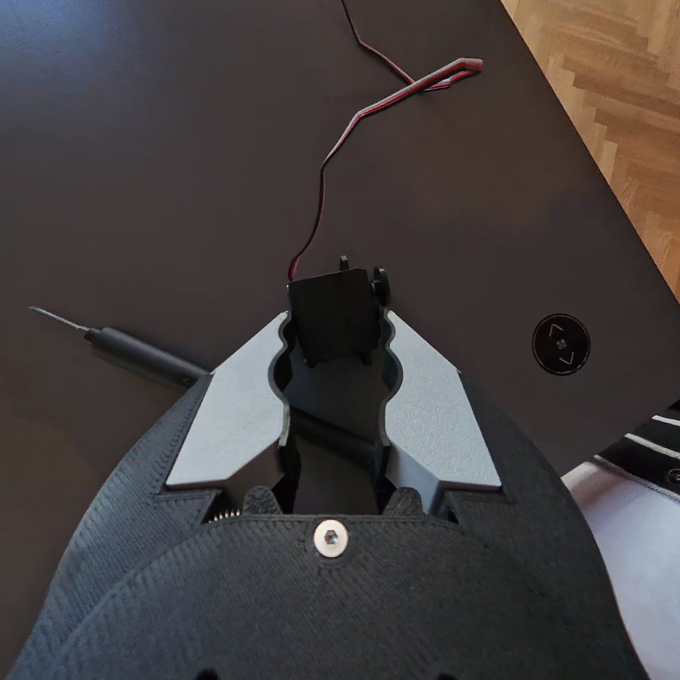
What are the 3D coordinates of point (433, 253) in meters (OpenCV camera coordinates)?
(0.053, -0.049, 0.162)

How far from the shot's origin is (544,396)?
163mm

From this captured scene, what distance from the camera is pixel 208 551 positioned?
49mm

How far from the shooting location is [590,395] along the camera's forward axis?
0.540 ft

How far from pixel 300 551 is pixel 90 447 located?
157mm

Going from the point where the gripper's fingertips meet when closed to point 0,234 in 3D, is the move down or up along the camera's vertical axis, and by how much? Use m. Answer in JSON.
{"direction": "up", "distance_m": 0.040}

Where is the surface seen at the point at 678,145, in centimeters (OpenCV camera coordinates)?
(159.4, -91.5, 134.2)

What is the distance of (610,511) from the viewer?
0.14 m

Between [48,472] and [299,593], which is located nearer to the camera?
[299,593]

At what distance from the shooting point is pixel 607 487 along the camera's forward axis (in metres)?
0.15

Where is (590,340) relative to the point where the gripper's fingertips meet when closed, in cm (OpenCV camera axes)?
(14.6, 1.5, 1.3)

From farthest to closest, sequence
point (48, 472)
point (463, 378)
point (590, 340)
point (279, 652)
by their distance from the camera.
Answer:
point (590, 340), point (48, 472), point (463, 378), point (279, 652)

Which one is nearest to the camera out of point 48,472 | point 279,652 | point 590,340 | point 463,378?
point 279,652

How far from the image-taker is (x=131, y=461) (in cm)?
6.8

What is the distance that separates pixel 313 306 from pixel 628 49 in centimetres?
227.2

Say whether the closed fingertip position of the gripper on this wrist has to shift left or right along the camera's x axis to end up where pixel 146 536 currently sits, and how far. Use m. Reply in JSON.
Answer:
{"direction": "left", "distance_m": 0.036}

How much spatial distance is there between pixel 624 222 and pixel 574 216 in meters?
0.03

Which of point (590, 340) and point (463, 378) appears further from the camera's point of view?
point (590, 340)

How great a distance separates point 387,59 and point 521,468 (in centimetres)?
21.4

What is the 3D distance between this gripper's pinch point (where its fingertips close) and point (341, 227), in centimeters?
4.9

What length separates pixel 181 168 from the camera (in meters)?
0.15

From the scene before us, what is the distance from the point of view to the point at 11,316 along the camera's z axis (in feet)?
0.48

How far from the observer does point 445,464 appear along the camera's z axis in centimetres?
6.6

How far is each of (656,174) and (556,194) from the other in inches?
75.04

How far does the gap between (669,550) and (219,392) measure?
192 mm

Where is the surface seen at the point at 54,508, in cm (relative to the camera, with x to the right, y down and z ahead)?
(-14.4, 8.5, 14.4)
